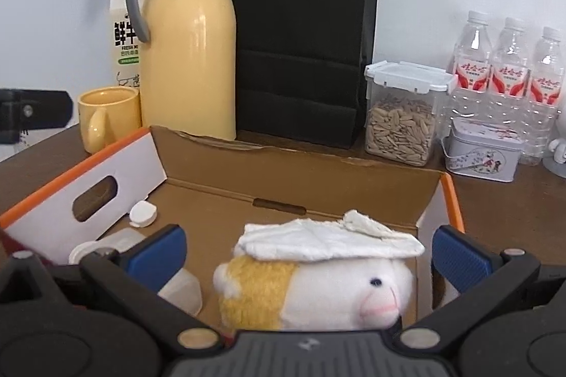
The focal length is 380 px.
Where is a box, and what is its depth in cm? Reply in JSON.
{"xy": [478, 149], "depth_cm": 49.0}
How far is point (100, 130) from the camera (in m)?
0.43
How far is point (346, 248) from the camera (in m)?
0.22
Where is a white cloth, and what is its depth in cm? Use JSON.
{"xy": [303, 241], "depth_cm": 21.8}
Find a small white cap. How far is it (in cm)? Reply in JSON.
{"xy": [145, 213], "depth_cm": 34.9}
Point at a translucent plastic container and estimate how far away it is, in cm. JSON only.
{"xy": [407, 117], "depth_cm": 50.8}
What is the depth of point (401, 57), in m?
0.62
